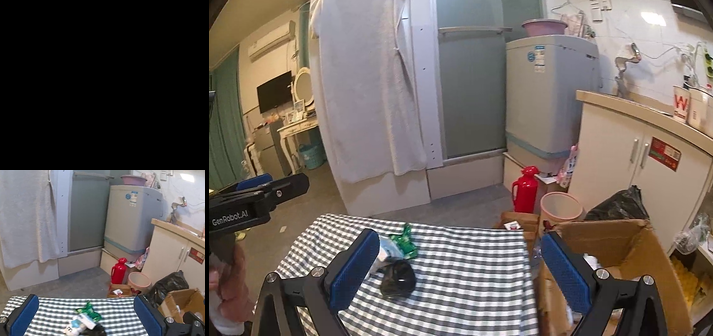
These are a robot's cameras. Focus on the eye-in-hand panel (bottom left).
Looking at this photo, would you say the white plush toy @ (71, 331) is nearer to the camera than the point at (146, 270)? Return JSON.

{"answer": true}

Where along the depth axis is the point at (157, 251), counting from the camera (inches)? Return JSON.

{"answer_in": 39.2}

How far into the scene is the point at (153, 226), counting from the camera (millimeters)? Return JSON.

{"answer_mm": 1113}

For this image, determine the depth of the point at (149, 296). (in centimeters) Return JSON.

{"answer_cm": 89.9}

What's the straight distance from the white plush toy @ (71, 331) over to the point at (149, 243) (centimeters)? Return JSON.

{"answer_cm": 114.0}

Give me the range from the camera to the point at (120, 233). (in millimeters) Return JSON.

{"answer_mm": 1176}

